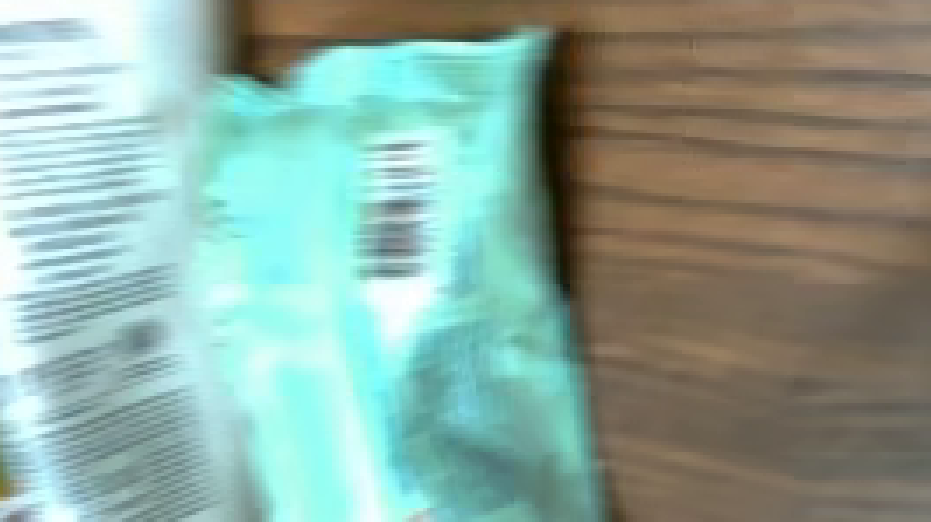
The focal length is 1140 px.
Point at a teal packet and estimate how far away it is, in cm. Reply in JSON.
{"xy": [379, 243], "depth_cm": 19.3}
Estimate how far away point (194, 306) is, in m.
0.237
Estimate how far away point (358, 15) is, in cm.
21.6
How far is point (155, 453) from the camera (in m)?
0.239
